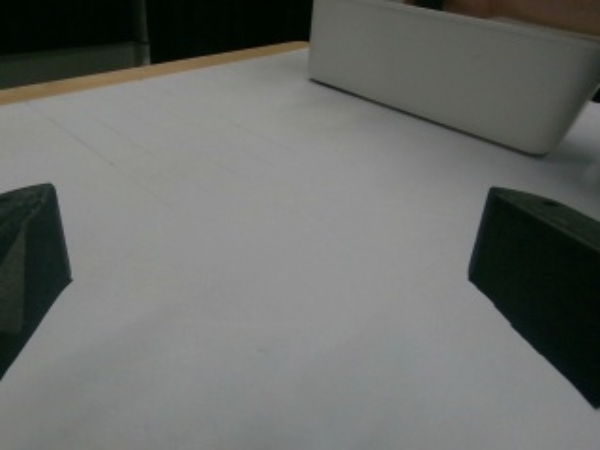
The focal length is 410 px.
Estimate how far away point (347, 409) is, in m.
0.154
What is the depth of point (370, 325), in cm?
18.9
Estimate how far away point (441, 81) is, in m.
0.371
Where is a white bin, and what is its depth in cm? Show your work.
Pixel: (460, 77)
Opposite edges: (311, 52), (590, 99)
Size in the image = √((590 - 311)² + (99 - 52)²) = 283 px
True size ≈ 25.6 cm
Distance from the camera = focal length · true size / size in the image = 410 · 25.6 / 283 = 37.1 cm
